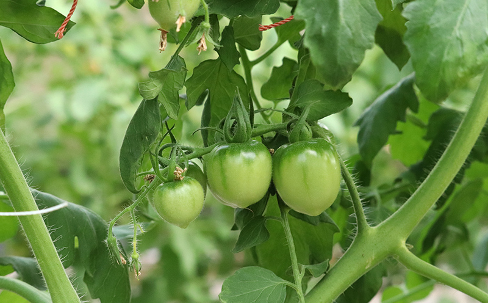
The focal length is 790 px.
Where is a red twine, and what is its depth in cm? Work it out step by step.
Location: (275, 24)
Edge pixels: (259, 29), (293, 18)
Size in the image = sqrt((293 - 259)^2 + (29 - 18)^2) = 36 px
Real size ≈ 2.5 cm
Distance = focal length * real size / size in the image = 790 * 2.5 / 36 = 54.9 cm
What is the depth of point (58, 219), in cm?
62.2
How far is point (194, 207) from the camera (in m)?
0.513
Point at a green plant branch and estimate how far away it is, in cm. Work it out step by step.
Location: (250, 80)
Edge pixels: (239, 44), (266, 121)
Size in the image = sqrt((266 - 239)^2 + (121 - 44)^2) = 82 px
Real size ≈ 6.9 cm
Distance = focal length * real size / size in the image = 790 * 6.9 / 82 = 66.5 cm
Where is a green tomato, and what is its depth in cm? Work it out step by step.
Location: (307, 175)
Edge pixels: (301, 141), (314, 215)
Size in the image = sqrt((314 - 301)^2 + (215 - 141)^2) = 75 px
Real size ≈ 4.9 cm
Distance = focal length * real size / size in the image = 790 * 4.9 / 75 = 51.6 cm
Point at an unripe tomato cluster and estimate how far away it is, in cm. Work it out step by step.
Location: (254, 178)
Edge pixels: (153, 195), (340, 165)
Size in the image = sqrt((340 - 153)^2 + (195 - 165)^2) = 189 px
Real size ≈ 12.3 cm
Distance = focal length * real size / size in the image = 790 * 12.3 / 189 = 51.4 cm
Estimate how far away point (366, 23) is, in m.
0.442
